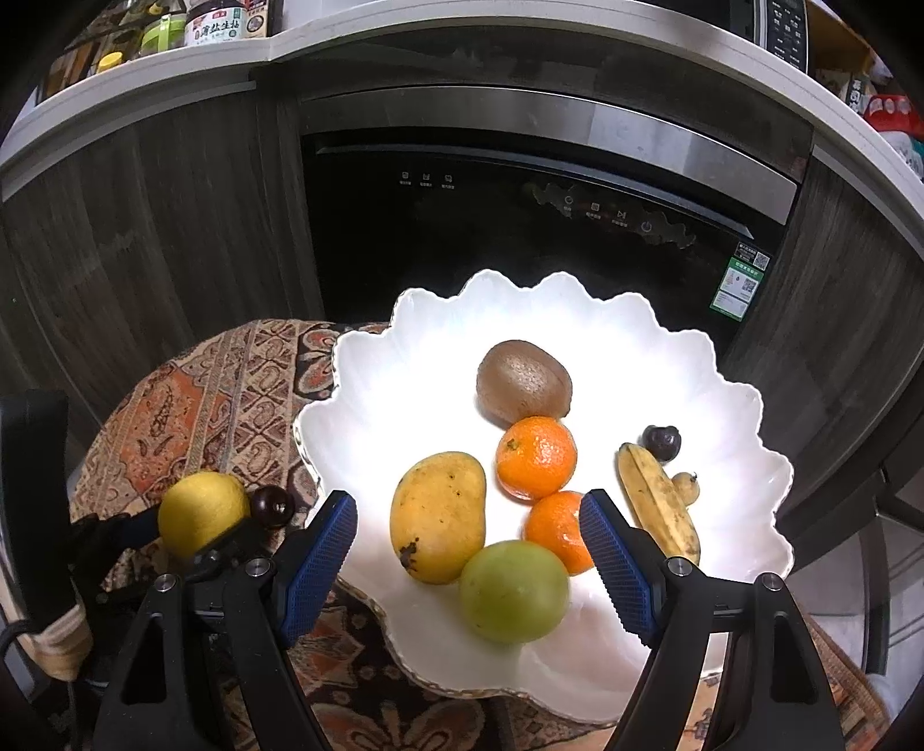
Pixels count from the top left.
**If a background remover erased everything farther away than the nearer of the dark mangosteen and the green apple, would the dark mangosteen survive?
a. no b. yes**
a.

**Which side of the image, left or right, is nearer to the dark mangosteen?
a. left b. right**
b.

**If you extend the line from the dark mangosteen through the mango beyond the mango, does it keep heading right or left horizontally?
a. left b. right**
a.

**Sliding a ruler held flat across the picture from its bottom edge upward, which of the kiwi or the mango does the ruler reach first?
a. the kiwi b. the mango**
b.

